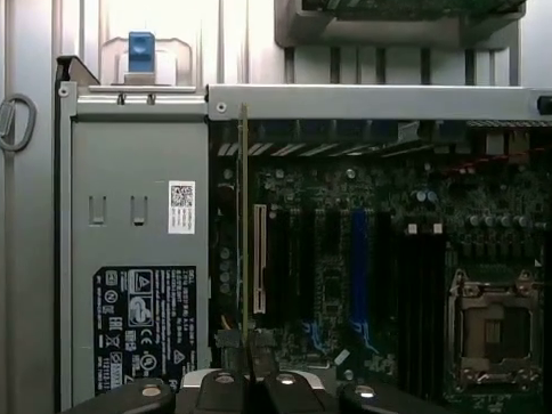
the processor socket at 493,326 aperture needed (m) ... 0.076
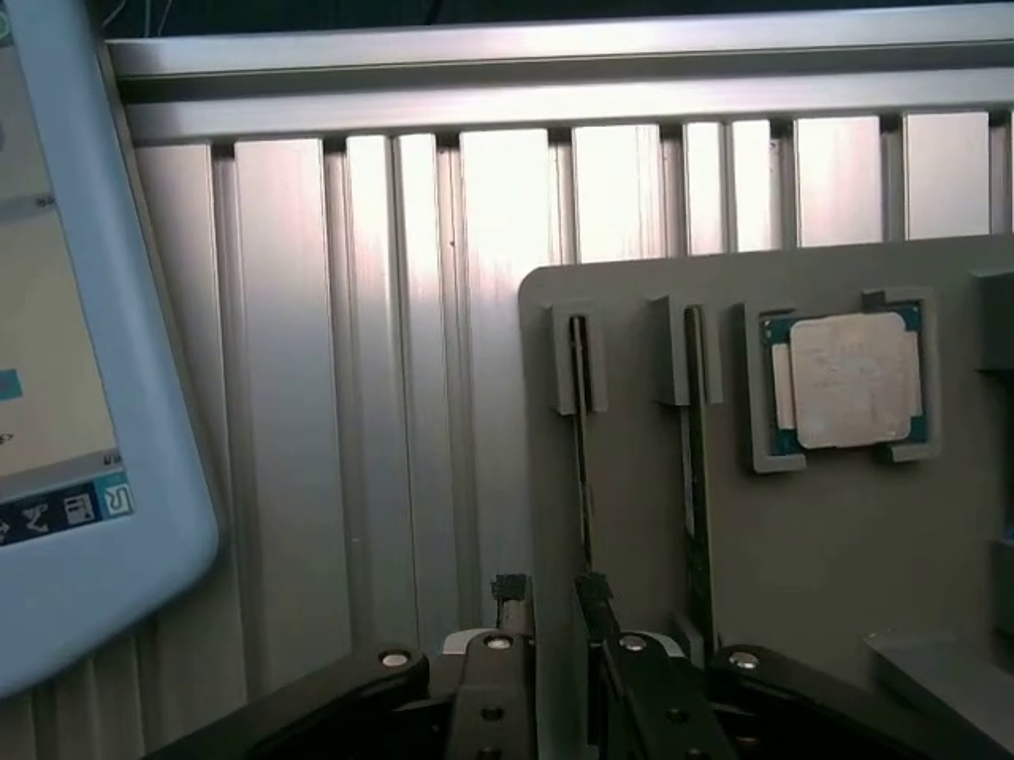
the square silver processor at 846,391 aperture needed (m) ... 0.048
